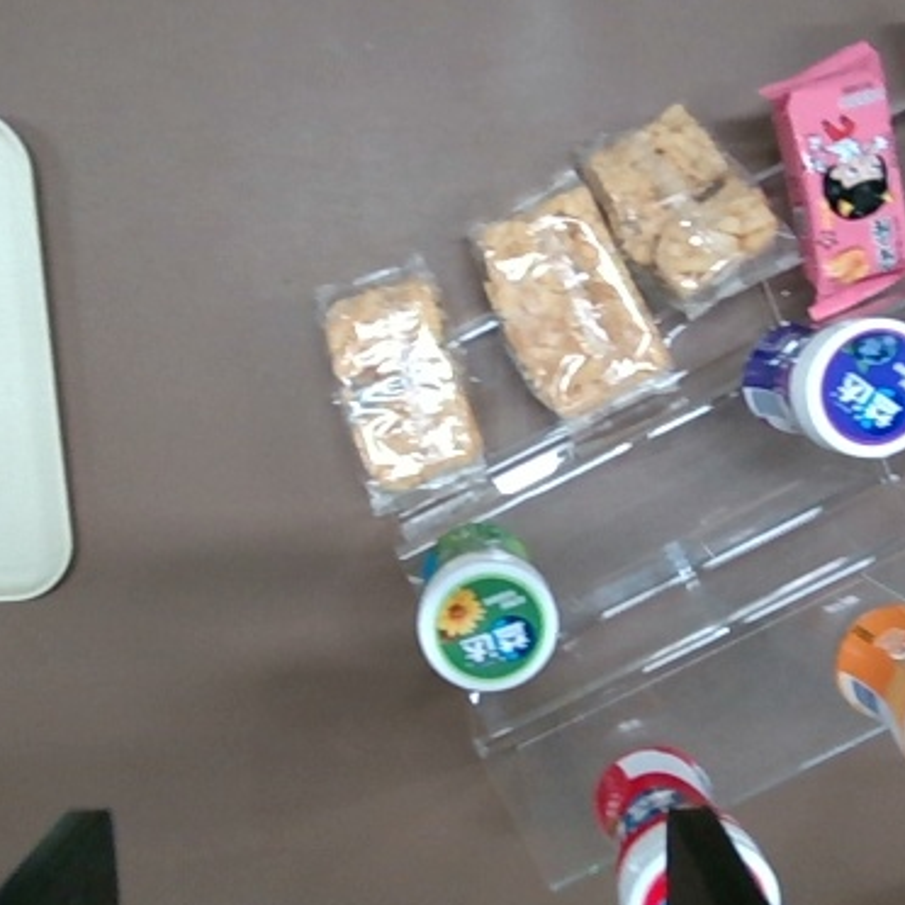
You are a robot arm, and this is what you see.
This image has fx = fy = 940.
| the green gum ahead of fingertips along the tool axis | 22 centimeters |
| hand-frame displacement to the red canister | 8 centimeters right, 10 centimeters down, 17 centimeters forward |
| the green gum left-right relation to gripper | Right |
